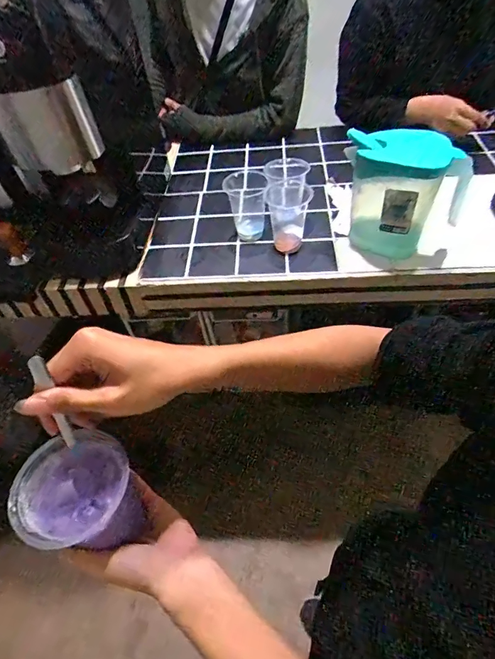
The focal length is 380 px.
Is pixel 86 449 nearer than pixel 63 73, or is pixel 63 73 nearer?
pixel 86 449

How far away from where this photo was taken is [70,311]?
81.7 cm

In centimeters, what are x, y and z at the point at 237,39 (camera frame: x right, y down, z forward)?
(-2.3, -67.6, 89.2)

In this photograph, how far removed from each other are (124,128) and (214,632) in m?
1.111

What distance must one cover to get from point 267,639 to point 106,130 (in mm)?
1146

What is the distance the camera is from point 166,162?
0.991m

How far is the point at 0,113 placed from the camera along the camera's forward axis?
0.585m

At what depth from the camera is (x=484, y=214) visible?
824mm

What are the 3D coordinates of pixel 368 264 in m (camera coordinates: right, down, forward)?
(0.241, -0.129, 0.763)

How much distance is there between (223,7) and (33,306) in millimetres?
792

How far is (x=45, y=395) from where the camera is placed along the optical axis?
0.279 metres

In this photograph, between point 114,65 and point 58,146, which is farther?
point 114,65

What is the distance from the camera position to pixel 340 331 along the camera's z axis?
1.351ft

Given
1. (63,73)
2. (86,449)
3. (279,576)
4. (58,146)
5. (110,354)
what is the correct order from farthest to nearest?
(279,576)
(58,146)
(63,73)
(86,449)
(110,354)

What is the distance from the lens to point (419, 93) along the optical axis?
87.6cm

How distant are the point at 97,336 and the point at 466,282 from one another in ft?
2.158

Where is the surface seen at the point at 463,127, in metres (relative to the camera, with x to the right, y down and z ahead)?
(0.496, -0.464, 0.878)

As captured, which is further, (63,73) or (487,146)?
(487,146)

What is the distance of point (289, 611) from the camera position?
121.3 centimetres

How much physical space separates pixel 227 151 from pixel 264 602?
136.9 cm

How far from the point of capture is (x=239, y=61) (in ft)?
3.062

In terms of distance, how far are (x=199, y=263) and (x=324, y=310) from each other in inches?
11.10

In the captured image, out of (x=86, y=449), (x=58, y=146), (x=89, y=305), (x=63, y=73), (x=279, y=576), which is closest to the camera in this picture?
(x=86, y=449)
